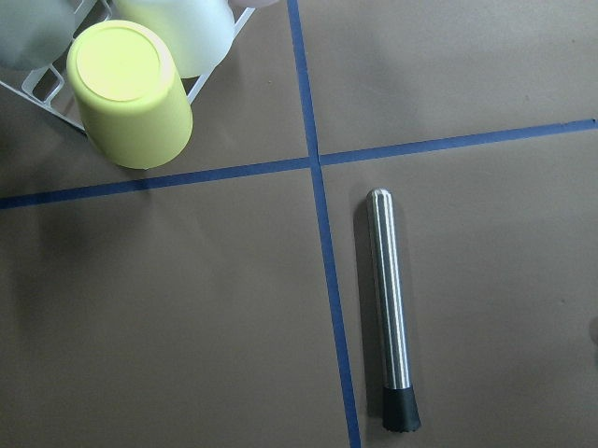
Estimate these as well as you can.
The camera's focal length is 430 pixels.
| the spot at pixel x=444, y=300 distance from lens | 39.2 centimetres |
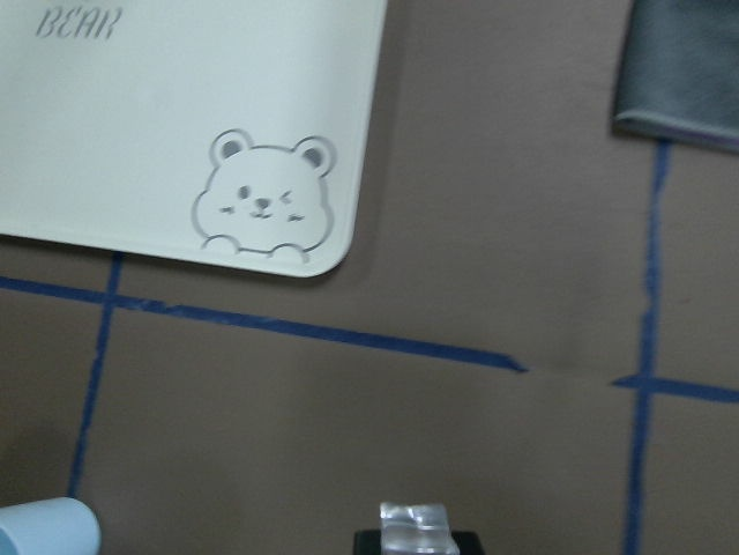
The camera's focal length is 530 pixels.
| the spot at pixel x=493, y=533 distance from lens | 35.2 centimetres |
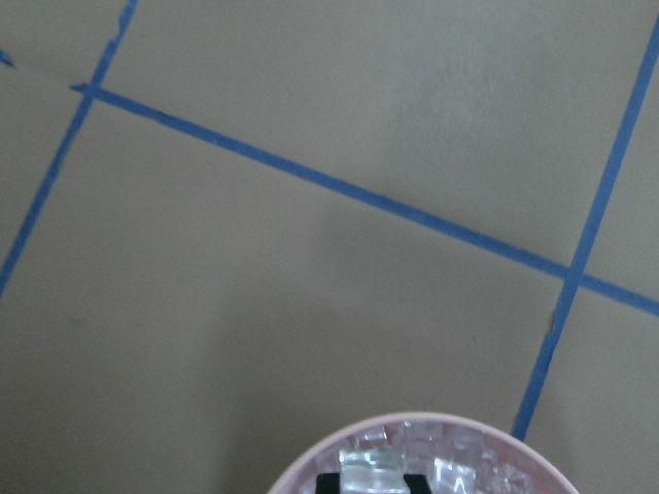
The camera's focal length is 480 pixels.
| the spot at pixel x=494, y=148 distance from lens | 36.4 centimetres |
